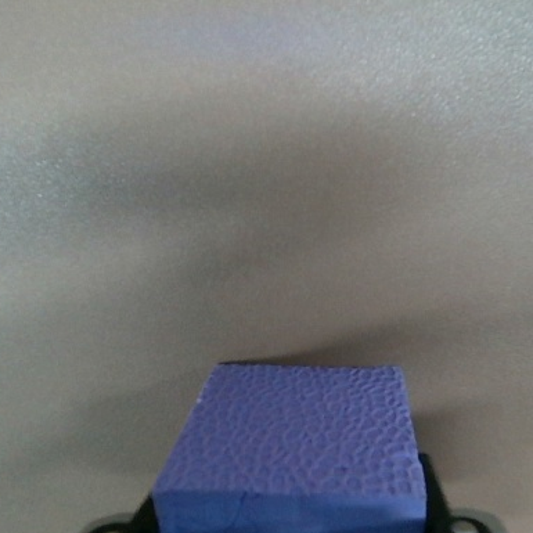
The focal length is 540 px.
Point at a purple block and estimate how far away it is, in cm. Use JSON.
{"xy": [288, 492], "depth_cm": 11.2}
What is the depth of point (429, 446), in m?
0.167
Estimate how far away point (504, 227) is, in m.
0.146
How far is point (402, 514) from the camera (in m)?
0.112
